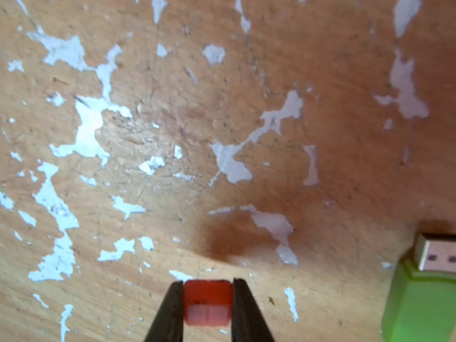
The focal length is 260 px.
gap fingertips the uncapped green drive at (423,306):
7.6 centimetres
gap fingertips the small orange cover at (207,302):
0.6 centimetres
